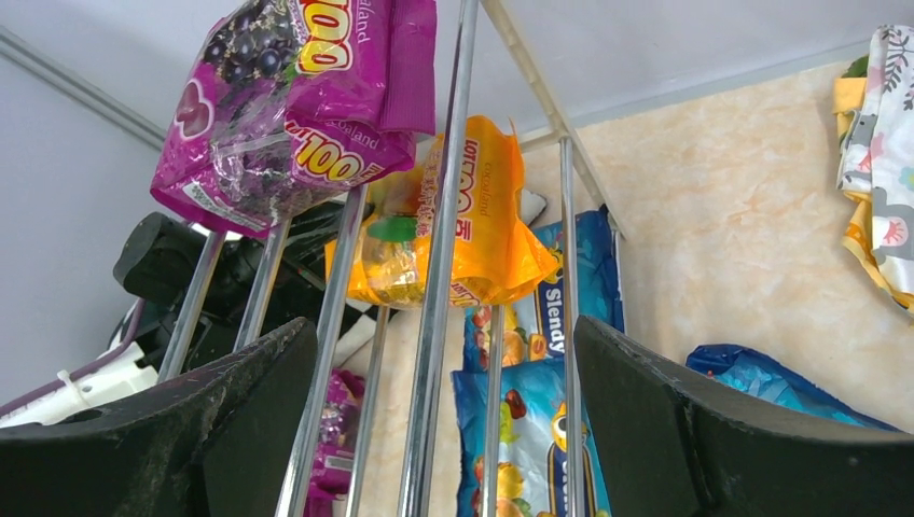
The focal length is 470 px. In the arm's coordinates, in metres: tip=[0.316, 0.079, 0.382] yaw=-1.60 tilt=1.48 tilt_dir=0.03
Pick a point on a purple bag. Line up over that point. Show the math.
Purple bag: at (306, 105)
Going straight down, the gripper lands at: (658, 482)
Gap right in the image ≈ -0.049 m
Gap up in the image ≈ 0.101 m
Image right, in the arm's axes = (cos(yaw), sin(yaw)) = (cos(-1.60), sin(-1.60)) = (-0.029, -1.000)
Image up, in the arm's axes = (-sin(yaw), cos(yaw)) = (1.000, -0.029)
Move = gap right · image right + gap up · image up = -0.049 · (-0.029, -1.000) + 0.101 · (1.000, -0.029) = (0.102, 0.046) m
New position = tip + move = (0.316, 0.079) + (0.102, 0.046) = (0.418, 0.125) m
Distance to move = √(0.102² + 0.046²) = 0.112 m
Lined up to begin with (within 0.02 m)? 0.112 ≥ 0.02, so no
